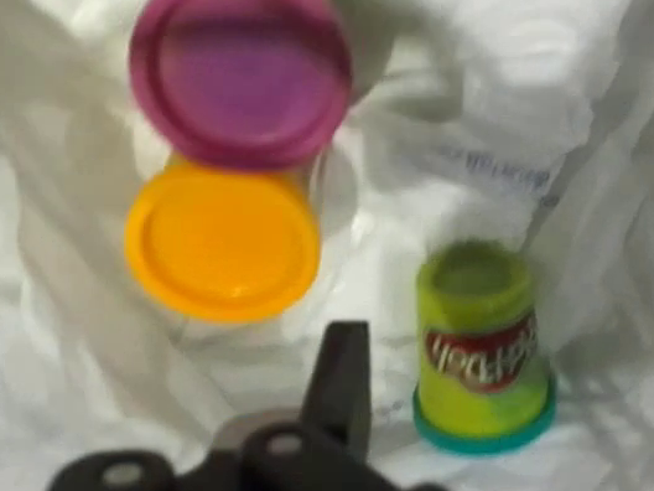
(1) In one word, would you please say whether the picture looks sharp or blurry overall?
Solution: Blurry
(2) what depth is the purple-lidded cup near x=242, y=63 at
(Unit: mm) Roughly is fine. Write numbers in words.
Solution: Two hundred fourteen millimetres.
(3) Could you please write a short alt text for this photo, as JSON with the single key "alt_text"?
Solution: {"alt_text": "A gripper above several colourful lidded tubs on crumpled white material"}
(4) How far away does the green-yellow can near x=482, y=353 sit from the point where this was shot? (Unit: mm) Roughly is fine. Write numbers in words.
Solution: Two hundred ninety-one millimetres.
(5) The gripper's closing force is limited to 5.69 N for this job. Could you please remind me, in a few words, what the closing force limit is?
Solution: It is 5.69 N.
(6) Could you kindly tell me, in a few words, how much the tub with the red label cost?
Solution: Sorry, the photo can't show that.
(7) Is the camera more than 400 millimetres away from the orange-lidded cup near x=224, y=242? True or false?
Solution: False.
